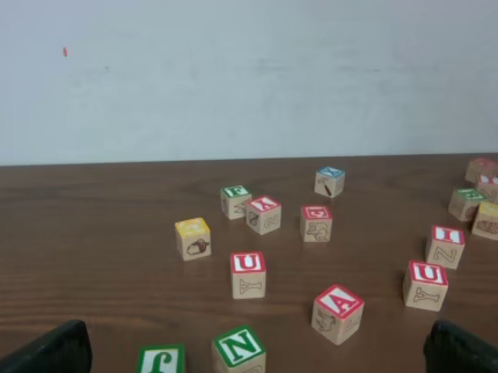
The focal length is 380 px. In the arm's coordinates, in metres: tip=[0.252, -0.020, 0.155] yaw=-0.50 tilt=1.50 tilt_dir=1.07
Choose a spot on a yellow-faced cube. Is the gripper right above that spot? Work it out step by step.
Yellow-faced cube: at (191, 229)
Where the gripper would land: below the image
Error right in the image ≈ -0.061 m
Error up in the image ≈ 0.262 m
Image right, in the arm's axes = (cos(yaw), sin(yaw)) = (cos(-0.50), sin(-0.50)) = (0.878, -0.479)
Image up, in the arm's axes = (-sin(yaw), cos(yaw)) = (0.479, 0.878)
Move = error right · image right + error up · image up = -0.061 · (0.878, -0.479) + 0.262 · (0.479, 0.878) = (0.072, 0.259) m
Target = tip + move = (0.252, -0.020) + (0.072, 0.259) = (0.324, 0.239) m
Length of the move = √(0.072² + 0.259²) = 0.269 m
Lined up (within 0.02 m)? 0.269 ≥ 0.02, so no
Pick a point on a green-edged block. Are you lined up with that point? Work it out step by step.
Green-edged block: at (163, 357)
Where the gripper would land: below the image
Error right in the image ≈ -0.058 m
Error up in the image ≈ 0.106 m
Image right, in the arm's axes = (cos(yaw), sin(yaw)) = (cos(-0.50), sin(-0.50)) = (0.878, -0.479)
Image up, in the arm's axes = (-sin(yaw), cos(yaw)) = (0.479, 0.878)
Move = error right · image right + error up · image up = -0.058 · (0.878, -0.479) + 0.106 · (0.479, 0.878) = (0.000, 0.121) m
Target = tip + move = (0.252, -0.020) + (0.000, 0.121) = (0.252, 0.101) m
Length of the move = √(0.000² + 0.121²) = 0.121 m
Lined up (within 0.02 m)? 0.121 ≥ 0.02, so no
